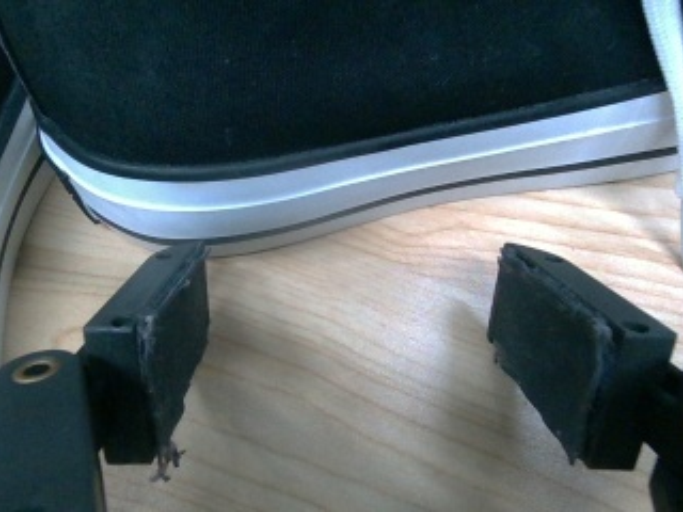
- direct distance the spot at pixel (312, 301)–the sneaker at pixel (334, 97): 60 mm
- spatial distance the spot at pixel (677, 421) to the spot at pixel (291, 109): 89 mm
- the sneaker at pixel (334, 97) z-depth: 105 mm
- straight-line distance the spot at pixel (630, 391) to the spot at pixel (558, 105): 72 mm
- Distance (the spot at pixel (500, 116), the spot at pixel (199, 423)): 114 mm
